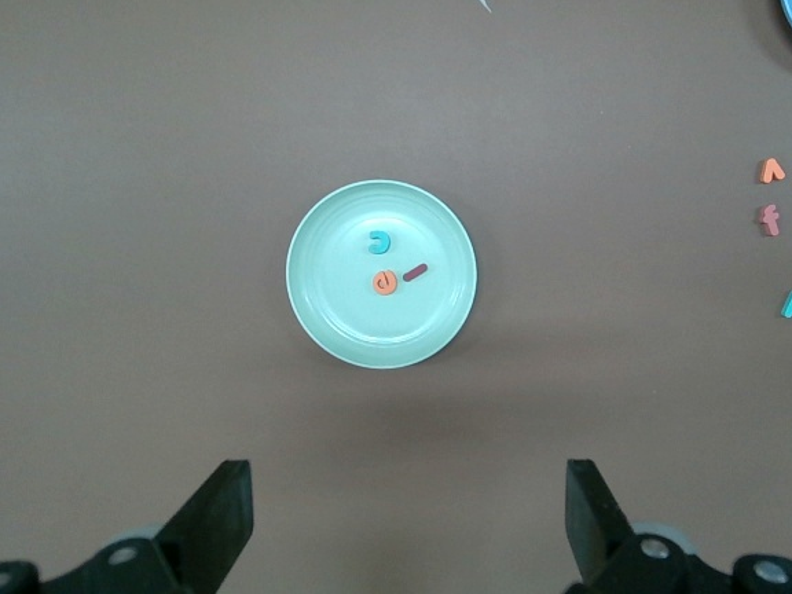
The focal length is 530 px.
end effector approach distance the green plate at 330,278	40.8 centimetres
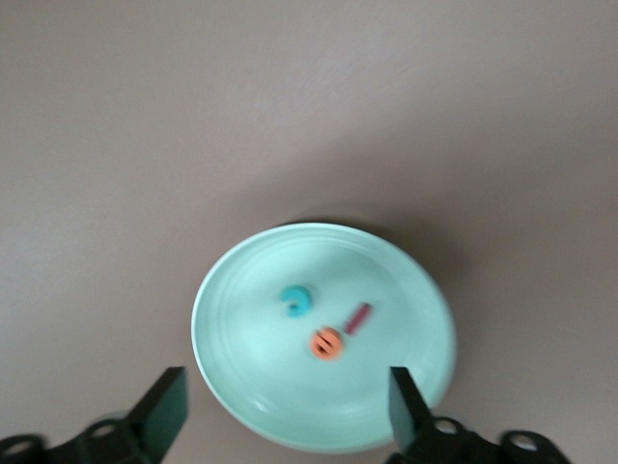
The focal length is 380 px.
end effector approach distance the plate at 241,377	14.3 centimetres
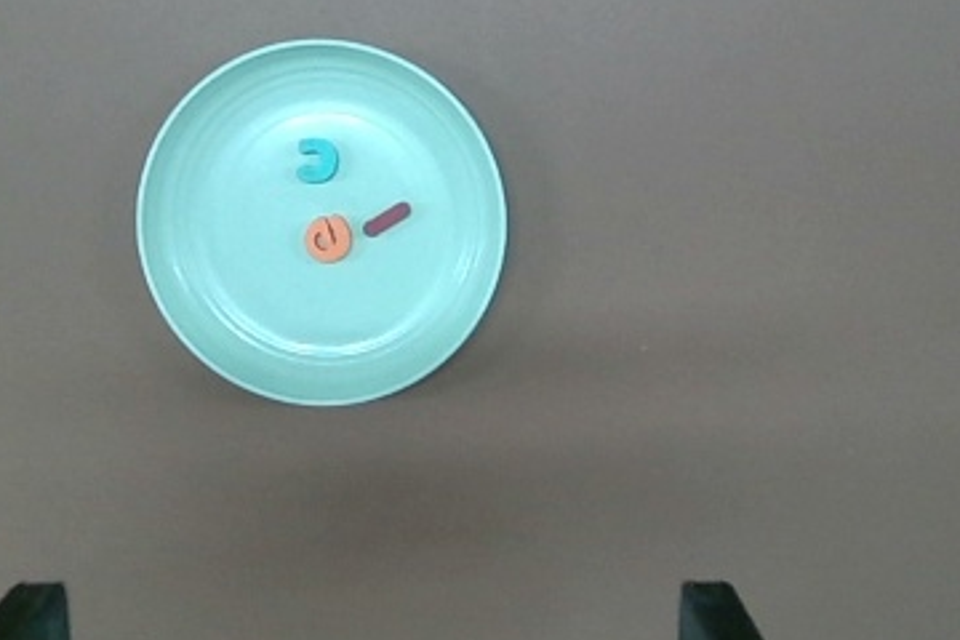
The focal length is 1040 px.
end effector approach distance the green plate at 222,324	40.3 centimetres
